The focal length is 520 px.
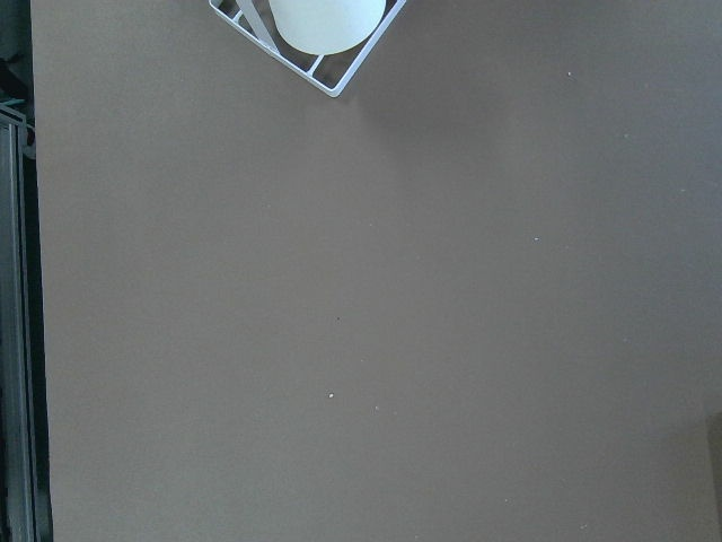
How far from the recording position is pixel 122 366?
1.440 ft

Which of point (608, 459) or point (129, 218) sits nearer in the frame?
point (608, 459)

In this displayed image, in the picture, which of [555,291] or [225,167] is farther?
[225,167]

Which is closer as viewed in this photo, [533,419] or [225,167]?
[533,419]

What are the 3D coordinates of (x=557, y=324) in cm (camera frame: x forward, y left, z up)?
(41.0, -15.3, -3.9)

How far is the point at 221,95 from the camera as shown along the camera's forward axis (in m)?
0.440

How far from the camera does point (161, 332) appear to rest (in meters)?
0.437

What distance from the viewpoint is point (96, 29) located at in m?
0.452

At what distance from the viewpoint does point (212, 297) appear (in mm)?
434

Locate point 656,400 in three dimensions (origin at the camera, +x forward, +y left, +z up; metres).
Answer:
(0.401, -0.226, -0.097)

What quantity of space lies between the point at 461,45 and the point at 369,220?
0.160 m

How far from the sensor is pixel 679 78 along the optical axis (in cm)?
40.9

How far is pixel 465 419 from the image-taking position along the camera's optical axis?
1.355 ft

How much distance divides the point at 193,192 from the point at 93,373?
0.174 metres

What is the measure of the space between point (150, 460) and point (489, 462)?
0.275m

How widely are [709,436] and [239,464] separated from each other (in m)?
0.366

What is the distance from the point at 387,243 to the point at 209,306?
6.15 inches

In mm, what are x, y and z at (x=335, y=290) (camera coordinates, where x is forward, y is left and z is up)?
(426, 21, -14)

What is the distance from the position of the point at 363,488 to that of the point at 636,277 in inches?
10.64

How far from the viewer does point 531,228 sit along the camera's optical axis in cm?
41.4

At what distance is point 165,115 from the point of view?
0.444 meters
